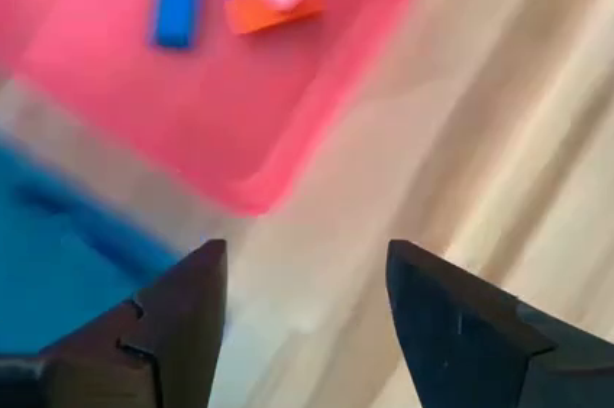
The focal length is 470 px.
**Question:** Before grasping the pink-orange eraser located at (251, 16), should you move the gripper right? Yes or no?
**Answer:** No

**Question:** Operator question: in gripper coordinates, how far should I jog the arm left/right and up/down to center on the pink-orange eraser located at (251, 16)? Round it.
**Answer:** Left by 2 centimeters, up by 5 centimeters

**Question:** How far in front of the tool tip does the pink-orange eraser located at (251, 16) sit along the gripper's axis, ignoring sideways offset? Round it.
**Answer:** 18 centimeters

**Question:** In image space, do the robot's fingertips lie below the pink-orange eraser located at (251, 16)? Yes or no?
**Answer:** Yes

